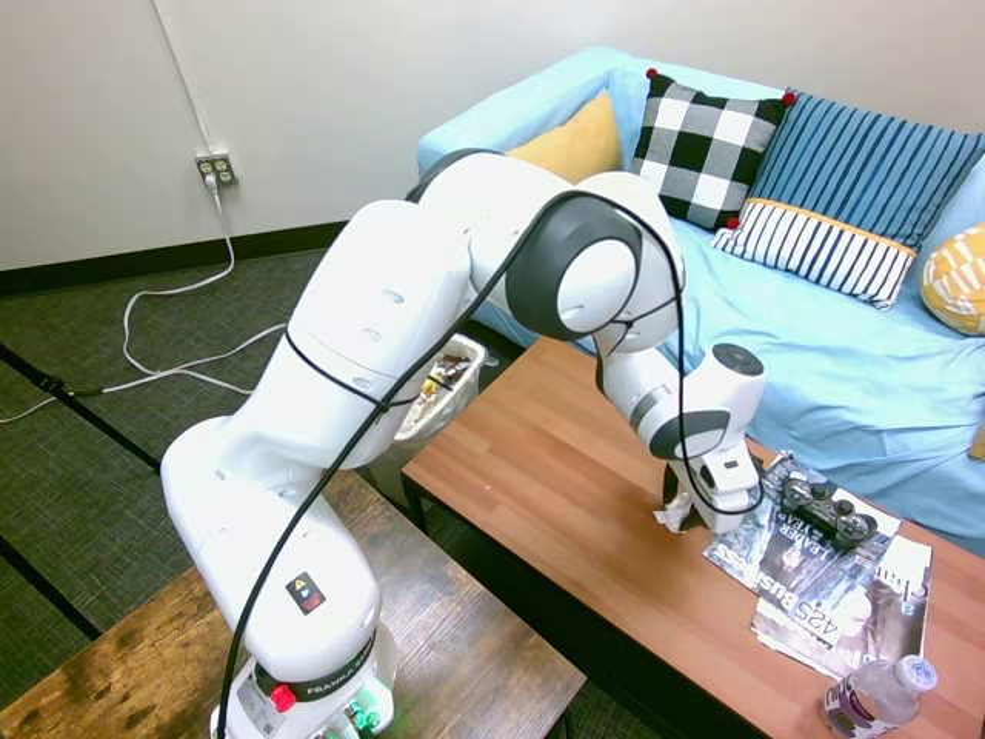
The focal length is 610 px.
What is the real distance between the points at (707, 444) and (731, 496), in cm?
11.3
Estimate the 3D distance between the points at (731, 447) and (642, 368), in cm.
16.9
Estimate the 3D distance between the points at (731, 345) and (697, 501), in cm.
24.8
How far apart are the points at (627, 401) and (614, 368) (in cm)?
4.6
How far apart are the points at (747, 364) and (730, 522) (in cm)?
23.7
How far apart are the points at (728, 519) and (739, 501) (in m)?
0.03
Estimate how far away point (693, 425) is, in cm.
72.5
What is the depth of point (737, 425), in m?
0.79
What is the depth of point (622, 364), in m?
0.79
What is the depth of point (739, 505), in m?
0.82
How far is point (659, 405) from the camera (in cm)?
74.2
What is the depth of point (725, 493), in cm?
81.4
